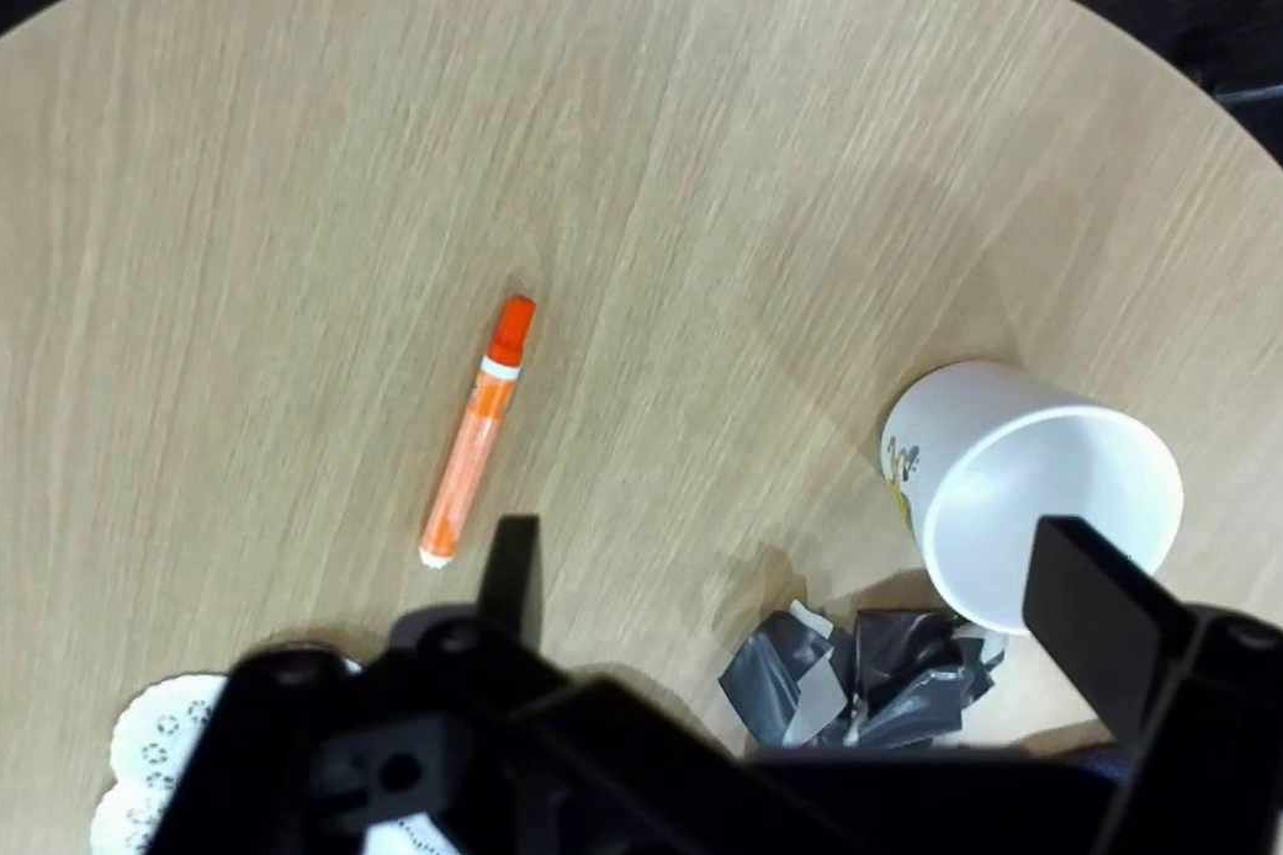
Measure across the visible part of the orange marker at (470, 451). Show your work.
Actual size ~ 13.0 cm
Edge pixels: (431, 567), (524, 297)
Size in pixels = sqrt((524 - 431)**2 + (567 - 297)**2) = 286 px
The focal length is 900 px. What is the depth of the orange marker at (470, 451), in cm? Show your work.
Depth = focal length * actual size / size in pixels = 900 * 13.0 / 286 = 40.9 cm
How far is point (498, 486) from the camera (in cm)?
41.0
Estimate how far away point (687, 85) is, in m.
0.35
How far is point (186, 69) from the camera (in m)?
0.34
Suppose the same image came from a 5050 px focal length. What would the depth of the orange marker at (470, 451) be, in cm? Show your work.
Depth = focal length * actual size / size in pixels = 5050 * 13.0 / 286 = 229.5 cm
